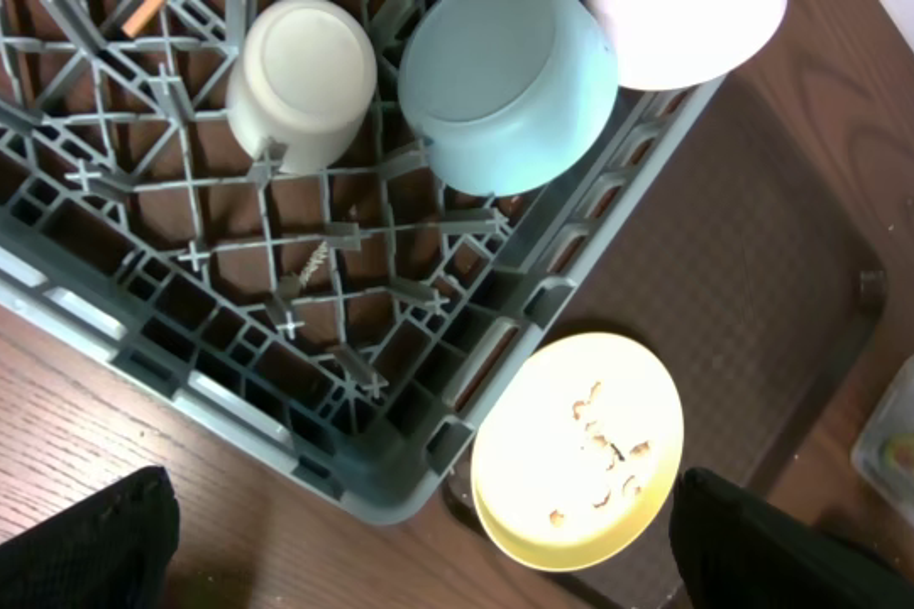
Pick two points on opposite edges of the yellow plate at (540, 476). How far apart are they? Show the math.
Physical span: about 18.8 cm
Edge pixels: (511, 556), (648, 351)
Span in the image = sqrt((648 - 511)^2 + (556 - 351)^2) = 247 px
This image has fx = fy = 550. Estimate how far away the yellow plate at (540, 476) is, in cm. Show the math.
Depth = focal length * physical span / span in the image = 550 * 18.8 / 247 = 41.9 cm
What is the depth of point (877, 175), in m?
0.51
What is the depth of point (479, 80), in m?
0.26
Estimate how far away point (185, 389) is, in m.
0.24
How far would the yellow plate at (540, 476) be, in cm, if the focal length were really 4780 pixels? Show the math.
Depth = focal length * physical span / span in the image = 4780 * 18.8 / 247 = 363.8 cm
